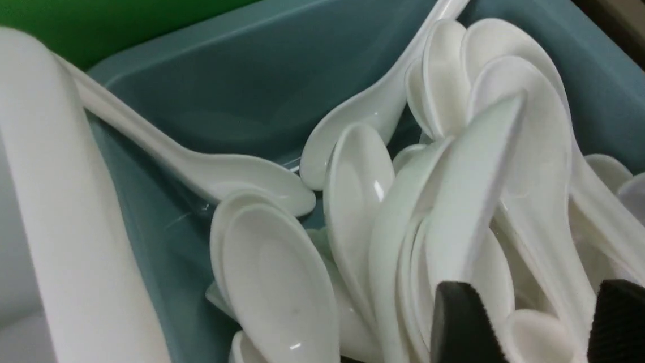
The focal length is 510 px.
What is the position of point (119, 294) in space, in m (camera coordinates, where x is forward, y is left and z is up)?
(0.110, 0.043, -0.024)

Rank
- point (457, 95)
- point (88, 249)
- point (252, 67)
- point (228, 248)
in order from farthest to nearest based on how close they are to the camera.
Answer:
1. point (252, 67)
2. point (457, 95)
3. point (228, 248)
4. point (88, 249)

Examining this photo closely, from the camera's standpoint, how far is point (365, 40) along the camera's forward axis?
25.3 cm

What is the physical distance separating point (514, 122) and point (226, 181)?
101 mm

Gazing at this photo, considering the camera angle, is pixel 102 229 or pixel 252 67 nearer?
pixel 102 229

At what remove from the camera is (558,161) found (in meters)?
0.180

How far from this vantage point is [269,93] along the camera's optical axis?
0.249 m

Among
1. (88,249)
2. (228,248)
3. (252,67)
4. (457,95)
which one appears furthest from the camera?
(252,67)

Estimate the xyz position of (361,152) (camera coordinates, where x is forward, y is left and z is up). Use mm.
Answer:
(184, -14, 11)

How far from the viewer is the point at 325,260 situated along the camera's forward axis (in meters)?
0.184

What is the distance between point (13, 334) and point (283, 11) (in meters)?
0.192

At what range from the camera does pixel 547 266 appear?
16.5cm

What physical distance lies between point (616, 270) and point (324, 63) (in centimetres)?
15.5

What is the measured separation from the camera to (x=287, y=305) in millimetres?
166

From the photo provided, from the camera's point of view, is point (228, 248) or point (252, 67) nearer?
point (228, 248)

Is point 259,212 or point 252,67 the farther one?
point 252,67

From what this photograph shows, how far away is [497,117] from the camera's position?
0.543 ft

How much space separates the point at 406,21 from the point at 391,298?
0.146m

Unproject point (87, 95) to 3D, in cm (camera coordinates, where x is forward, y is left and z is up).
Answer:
(16.6, 7.5, 2.7)

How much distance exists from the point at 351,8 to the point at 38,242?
6.99 inches

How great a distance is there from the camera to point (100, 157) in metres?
0.133

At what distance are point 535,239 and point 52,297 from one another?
0.140 meters

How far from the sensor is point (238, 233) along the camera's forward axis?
0.544ft
